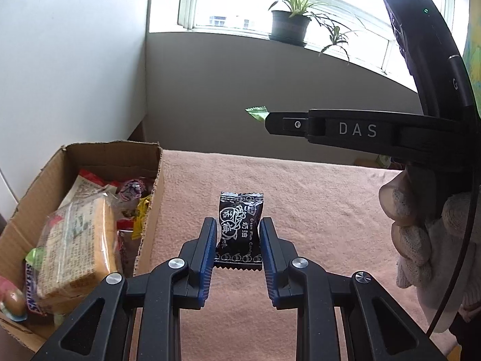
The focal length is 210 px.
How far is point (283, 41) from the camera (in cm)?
63.2
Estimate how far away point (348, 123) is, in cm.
8.2
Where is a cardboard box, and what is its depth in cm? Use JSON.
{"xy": [118, 160], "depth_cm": 25.9}
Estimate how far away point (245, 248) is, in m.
0.11
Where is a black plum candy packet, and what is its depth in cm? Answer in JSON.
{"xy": [237, 249], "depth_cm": 10.9}
